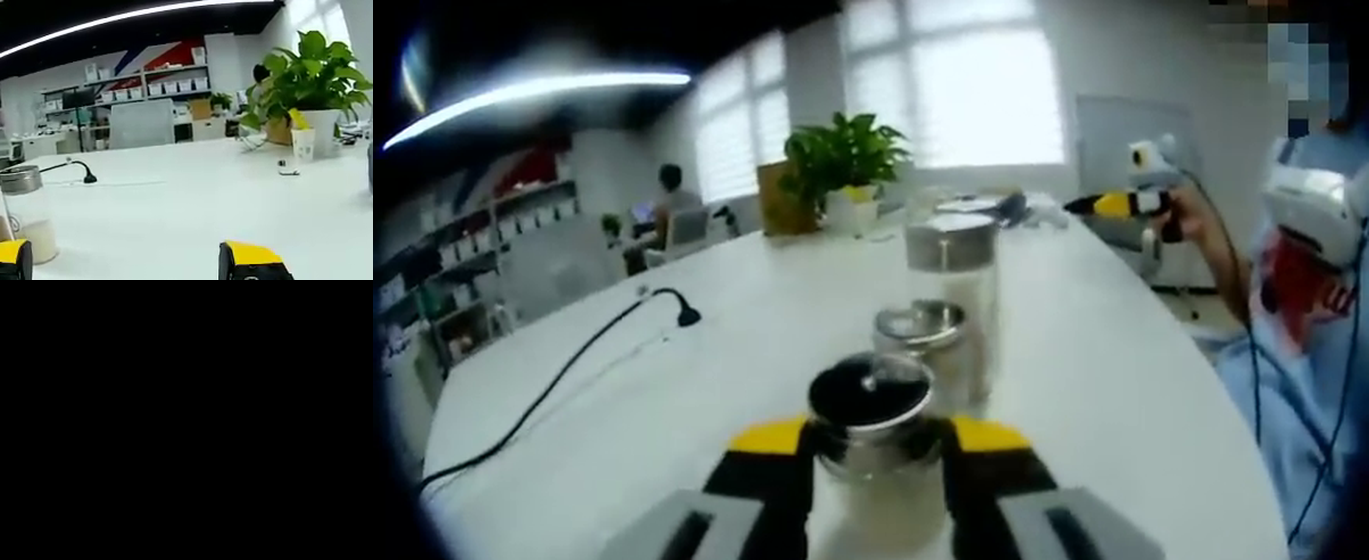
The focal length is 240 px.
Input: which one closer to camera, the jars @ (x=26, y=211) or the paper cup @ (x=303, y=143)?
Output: The jars
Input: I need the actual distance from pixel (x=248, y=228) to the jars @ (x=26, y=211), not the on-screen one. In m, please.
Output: 0.29 metres
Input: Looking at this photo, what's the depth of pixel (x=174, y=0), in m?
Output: 3.34 metres
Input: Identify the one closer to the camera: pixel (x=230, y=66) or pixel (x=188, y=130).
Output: Pixel (x=188, y=130)
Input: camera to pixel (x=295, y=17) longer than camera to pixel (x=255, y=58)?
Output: No
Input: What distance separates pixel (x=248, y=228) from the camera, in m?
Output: 0.32 metres
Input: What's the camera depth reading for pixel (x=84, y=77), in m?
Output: 4.98 metres
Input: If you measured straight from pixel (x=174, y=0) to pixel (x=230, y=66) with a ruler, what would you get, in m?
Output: 2.18 metres
